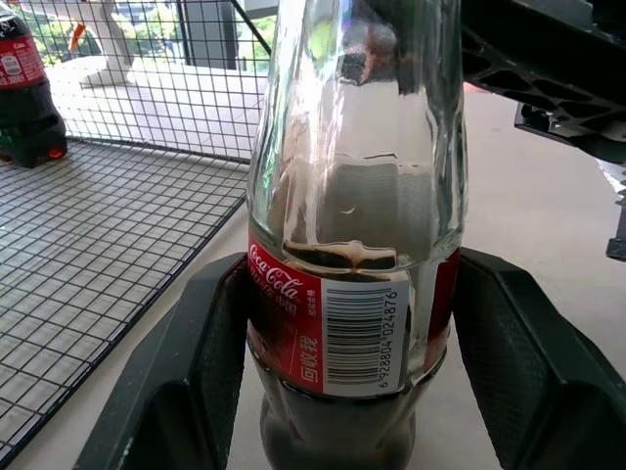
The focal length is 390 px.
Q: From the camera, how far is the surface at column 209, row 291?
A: 7.7 centimeters.
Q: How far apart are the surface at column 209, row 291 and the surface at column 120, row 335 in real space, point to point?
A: 13.3 centimeters.
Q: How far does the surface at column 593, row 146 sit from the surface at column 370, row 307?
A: 8.2 centimeters.
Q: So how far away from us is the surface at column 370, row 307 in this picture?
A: 7.1 centimeters.
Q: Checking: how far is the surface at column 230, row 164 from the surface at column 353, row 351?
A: 28.3 centimeters.
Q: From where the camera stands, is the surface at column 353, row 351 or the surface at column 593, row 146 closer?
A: The surface at column 353, row 351.
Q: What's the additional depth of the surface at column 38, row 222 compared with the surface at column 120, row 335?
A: 7.7 centimeters.
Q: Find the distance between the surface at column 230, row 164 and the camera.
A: 33.3 centimeters.
